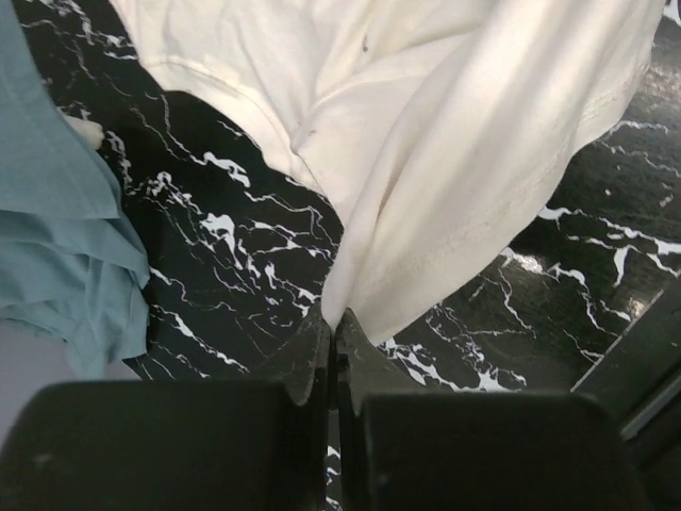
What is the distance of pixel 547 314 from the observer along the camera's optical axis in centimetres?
25.4

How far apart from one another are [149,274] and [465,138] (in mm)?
359

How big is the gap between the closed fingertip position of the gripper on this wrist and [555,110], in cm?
12.7

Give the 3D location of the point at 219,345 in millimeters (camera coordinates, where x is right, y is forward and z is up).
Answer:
(-119, 403, -84)

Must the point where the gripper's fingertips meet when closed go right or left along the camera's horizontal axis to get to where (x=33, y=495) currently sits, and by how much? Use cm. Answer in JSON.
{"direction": "left", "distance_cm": 1.9}

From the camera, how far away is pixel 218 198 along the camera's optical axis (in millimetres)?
359

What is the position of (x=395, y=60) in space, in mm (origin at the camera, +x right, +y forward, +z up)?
(31, 240, 116)

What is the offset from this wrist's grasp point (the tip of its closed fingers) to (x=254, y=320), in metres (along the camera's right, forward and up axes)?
(-0.076, 0.223, -0.036)

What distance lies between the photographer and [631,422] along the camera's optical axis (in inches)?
1.29

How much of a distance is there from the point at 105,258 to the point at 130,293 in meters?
0.047

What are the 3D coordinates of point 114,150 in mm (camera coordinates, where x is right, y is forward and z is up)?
(-227, 410, 108)

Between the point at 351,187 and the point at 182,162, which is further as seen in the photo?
the point at 182,162

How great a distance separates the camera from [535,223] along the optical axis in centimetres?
24.5

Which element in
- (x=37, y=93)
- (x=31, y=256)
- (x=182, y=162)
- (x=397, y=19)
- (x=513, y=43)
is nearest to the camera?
(x=513, y=43)

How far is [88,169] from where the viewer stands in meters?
0.311

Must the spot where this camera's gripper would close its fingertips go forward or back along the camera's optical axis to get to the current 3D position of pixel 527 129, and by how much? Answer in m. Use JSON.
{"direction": "forward", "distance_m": 0.029}

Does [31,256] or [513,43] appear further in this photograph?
[31,256]

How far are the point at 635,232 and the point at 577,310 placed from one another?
0.054 metres

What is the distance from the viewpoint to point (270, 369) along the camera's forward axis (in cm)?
8.5

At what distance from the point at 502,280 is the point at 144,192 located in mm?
336

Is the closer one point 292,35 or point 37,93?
point 292,35

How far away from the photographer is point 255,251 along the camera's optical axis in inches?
13.87

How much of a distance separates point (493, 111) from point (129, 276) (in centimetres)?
38.5

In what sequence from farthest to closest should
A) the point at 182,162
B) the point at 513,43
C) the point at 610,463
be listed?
1. the point at 182,162
2. the point at 513,43
3. the point at 610,463

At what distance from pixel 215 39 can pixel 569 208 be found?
0.272 meters

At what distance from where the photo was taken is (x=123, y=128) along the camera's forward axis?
0.395 metres

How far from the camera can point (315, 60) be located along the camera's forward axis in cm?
27.2
